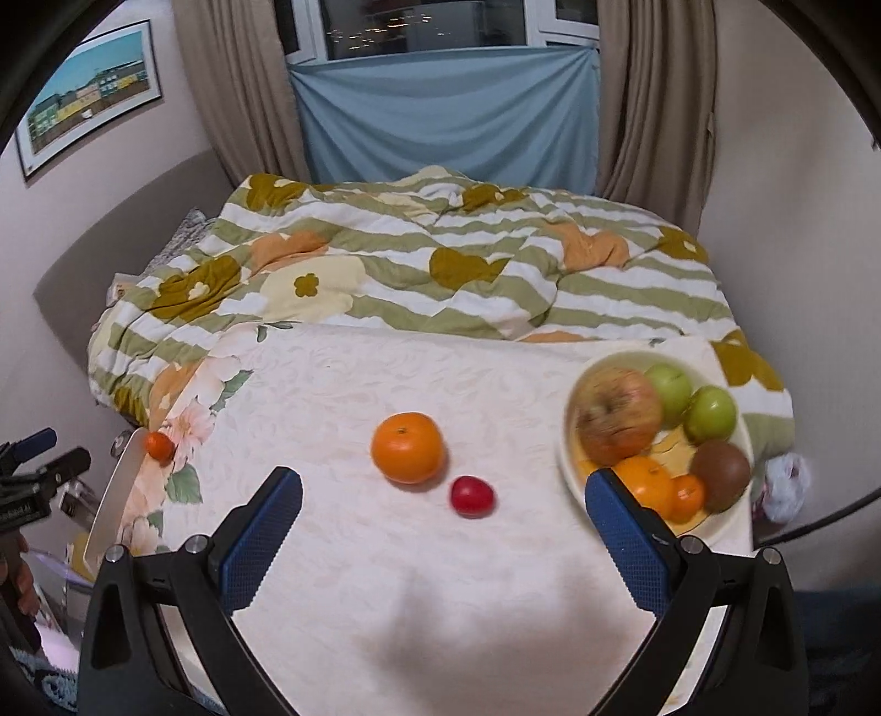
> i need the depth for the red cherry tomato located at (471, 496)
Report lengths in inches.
Maybe 9.3 inches.
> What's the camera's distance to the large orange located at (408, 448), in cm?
Its depth is about 24.4 centimetres.
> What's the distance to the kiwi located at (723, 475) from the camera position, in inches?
Somewhere near 7.4 inches.
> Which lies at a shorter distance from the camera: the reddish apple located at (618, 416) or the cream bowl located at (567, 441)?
The reddish apple sits closer.
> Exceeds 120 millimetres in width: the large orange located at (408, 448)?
No
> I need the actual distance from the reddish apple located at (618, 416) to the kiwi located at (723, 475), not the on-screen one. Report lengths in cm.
Just about 10.9 centimetres.
